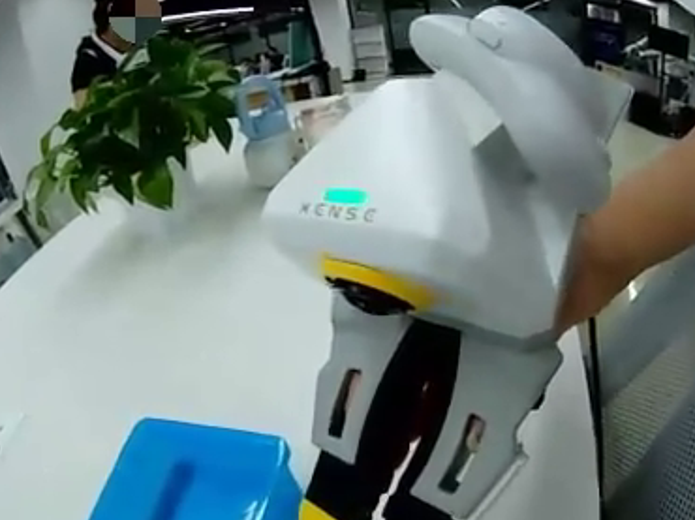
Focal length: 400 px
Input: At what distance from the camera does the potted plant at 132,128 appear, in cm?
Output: 45.1 centimeters.
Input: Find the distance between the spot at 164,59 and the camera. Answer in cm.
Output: 51.1 centimeters.
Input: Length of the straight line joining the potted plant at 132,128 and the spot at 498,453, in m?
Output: 0.534 meters.
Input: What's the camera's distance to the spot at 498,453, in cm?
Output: 10.4 centimeters.
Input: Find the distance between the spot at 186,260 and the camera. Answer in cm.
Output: 53.8 centimeters.
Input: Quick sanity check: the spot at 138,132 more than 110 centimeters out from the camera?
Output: Nope.
